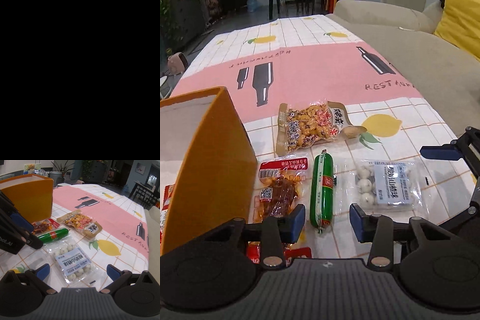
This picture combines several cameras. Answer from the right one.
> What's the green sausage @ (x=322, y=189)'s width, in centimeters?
I'd estimate 2.3 cm.
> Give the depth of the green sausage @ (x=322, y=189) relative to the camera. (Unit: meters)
Roughly 0.180 m from the viewpoint.
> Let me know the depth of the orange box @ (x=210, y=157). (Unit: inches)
That's 4.4 in.
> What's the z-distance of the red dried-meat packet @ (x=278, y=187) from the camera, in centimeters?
Approximately 19.4 cm.
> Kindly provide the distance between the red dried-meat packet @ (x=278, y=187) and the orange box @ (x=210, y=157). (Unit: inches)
Estimated: 3.6 in.
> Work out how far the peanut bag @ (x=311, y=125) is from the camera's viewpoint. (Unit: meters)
Around 0.226 m.
